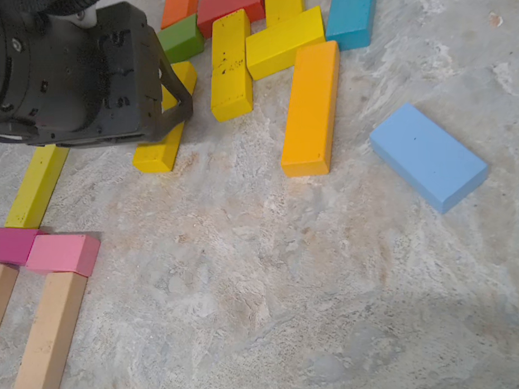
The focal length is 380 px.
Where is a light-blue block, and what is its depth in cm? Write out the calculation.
Position in the image: (441, 168)
Edges: (388, 118), (468, 193)
Size in pixels = √((468 - 388)² + (193 - 118)²) = 110 px
True size ≈ 6.1 cm
Depth = focal length × true size / size in pixels = 380 × 6.1 / 110 = 21.1 cm
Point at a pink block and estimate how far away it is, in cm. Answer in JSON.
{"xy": [61, 252], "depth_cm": 30.1}
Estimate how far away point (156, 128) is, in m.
0.248
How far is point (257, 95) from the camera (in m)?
0.293
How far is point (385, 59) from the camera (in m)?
0.258
